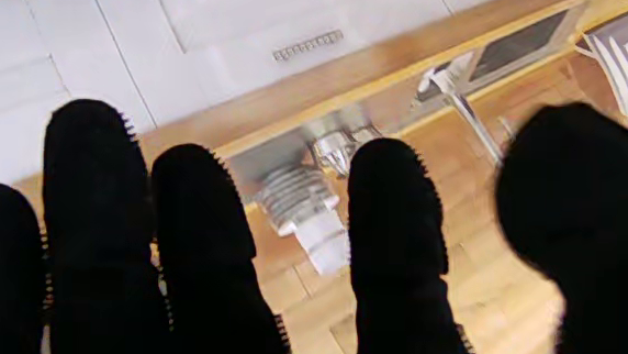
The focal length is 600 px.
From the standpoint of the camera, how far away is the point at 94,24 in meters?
0.461

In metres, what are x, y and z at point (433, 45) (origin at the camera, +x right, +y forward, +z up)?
(0.122, 0.642, 0.135)

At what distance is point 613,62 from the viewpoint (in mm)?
744

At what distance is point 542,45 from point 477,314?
34.1 centimetres

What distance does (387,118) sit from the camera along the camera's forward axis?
1.928ft

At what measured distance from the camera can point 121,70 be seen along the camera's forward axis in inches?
18.35

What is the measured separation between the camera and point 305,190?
0.494 metres

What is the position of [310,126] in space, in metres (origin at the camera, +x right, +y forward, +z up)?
(-0.004, 0.535, 0.044)

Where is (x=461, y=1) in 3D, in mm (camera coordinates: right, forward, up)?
(160, 684, 192)

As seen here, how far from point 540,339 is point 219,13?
0.419m

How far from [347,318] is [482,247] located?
18.5cm

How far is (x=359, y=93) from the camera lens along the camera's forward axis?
577mm

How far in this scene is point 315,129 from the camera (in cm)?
53.5

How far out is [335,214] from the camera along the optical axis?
19.09 inches

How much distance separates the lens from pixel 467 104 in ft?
2.099

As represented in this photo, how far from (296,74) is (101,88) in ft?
0.586
